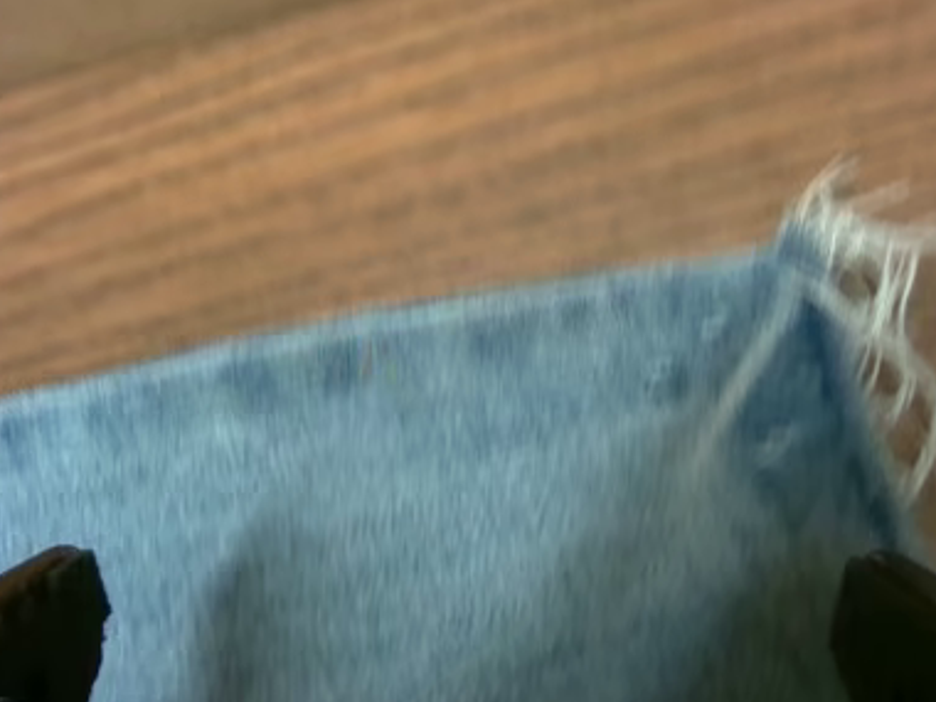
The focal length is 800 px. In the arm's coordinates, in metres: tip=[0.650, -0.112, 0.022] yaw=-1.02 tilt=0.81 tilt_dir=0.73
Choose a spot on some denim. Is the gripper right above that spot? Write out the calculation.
Denim: at (444, 523)
Spot straight below the gripper: (497, 597)
Gap right in the picture: about -0.008 m
Gap up in the picture: about 0.011 m
Picture right, in the arm's axes = (cos(yaw), sin(yaw)) = (cos(-1.02), sin(-1.02)) = (0.523, -0.852)
Picture up, in the arm's axes = (-sin(yaw), cos(yaw)) = (0.852, 0.523)
Move = gap right * picture right + gap up * picture up = -0.008 * (0.523, -0.852) + 0.011 * (0.852, 0.523) = (0.005, 0.013) m
New position = tip + move = (0.650, -0.112) + (0.005, 0.013) = (0.655, -0.099) m
Distance to move = sqrt(0.005^2 + 0.013^2) = 0.014 m
Lined up (within 0.02 m)? 0.014 < 0.02, so yes
